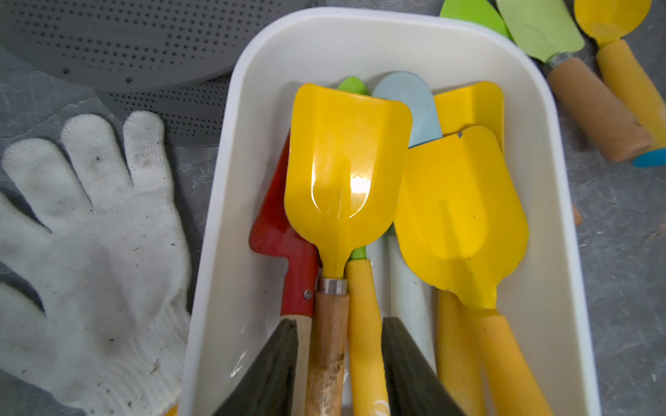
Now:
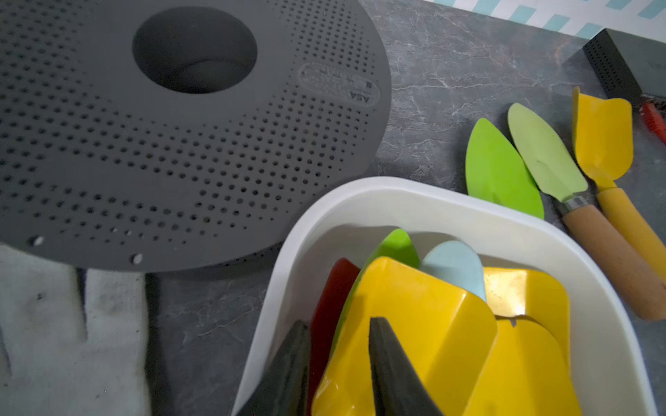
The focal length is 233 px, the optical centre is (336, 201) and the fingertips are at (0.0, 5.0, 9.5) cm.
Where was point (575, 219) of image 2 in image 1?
[556, 75]
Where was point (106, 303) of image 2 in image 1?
[140, 159]
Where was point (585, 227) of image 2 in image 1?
[565, 82]
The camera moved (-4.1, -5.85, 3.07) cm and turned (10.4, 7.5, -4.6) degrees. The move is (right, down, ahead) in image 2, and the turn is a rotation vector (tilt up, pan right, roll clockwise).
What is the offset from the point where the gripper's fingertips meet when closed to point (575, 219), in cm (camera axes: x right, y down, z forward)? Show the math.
Match in image 1: (556, 75)
Lens distortion: small
Without the rotation = (556, 75) rotated by (-10.4, -7.5, 4.6) degrees = (499, 148)
Disparity in x = 499 − 575 = -76 px
Pixels from centre = 499 − 336 = 163 px
Depth = (focal length × move right − pixels from centre × move ahead) ÷ disparity = (233 × (-4.1) − 163 × 3.07) ÷ (-76) = (-955.3 − 500.41) ÷ (-76) = -1455.71 ÷ (-76) = 19.2 cm
Right of the camera = (x − centre x) × depth ÷ focal length = (575 − 336) × 19.2 ÷ 233 = 19.7 cm
Down from the camera = (y − centre y) × depth ÷ focal length = (219 − 201) × 19.2 ÷ 233 = 1.5 cm
Offset = (right, down, depth) − fingertips = (19.7, 1.5, 19.2) − (0.0, 5.0, 9.5) = (19.7, -3.5, 9.7) cm
Between the fingers? no
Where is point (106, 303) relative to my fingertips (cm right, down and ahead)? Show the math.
Match in image 1: (140, 159)
Lens distortion: small, but non-square pixels can throw off triangulation
Depth by eye ≈ 11.7 cm
Right of the camera ≈ -11.6 cm
Down from the camera ≈ 4.8 cm
Offset = (right, down, depth) − fingertips = (-11.6, 4.8, 11.7) − (0.0, 5.0, 9.5) = (-11.6, -0.2, 2.2) cm
Between the fingers? no
